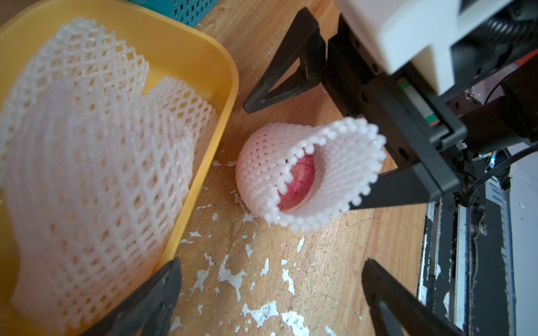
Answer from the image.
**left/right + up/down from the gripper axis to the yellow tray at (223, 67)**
left: 4.4 cm, up: 8.3 cm

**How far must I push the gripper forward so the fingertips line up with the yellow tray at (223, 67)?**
12.7 cm

